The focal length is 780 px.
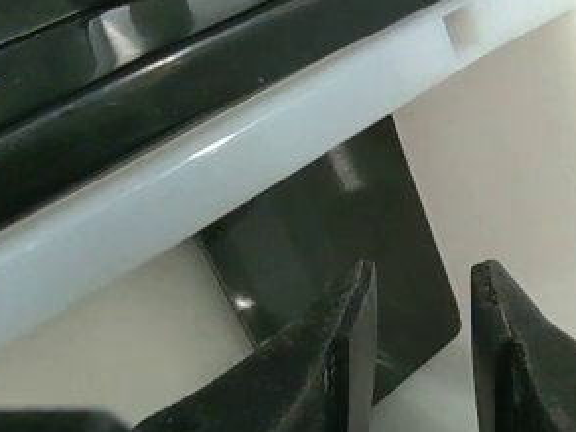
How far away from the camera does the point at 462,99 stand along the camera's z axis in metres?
0.161

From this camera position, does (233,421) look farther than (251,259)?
No

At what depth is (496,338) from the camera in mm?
102

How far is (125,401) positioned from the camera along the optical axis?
0.182 metres

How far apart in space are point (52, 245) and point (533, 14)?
0.078 metres

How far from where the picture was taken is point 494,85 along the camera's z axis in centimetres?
15.0

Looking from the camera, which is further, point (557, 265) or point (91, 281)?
point (557, 265)

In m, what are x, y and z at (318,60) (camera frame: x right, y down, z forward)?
(0.004, -0.021, 0.104)

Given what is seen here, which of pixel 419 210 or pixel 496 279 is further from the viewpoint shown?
pixel 419 210

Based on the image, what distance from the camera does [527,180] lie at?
159mm

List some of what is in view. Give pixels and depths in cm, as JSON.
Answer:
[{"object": "dark credit card", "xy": [358, 233], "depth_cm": 19.4}]

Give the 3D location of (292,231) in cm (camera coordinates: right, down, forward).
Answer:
(0.2, 0.4, 18.6)

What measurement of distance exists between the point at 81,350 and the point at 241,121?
0.094 metres

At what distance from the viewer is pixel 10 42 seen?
0.515 ft

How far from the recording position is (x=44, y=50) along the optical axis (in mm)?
150

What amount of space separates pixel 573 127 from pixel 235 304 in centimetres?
8.7

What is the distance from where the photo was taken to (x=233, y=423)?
0.249 feet

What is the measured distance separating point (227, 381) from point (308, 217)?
98 mm
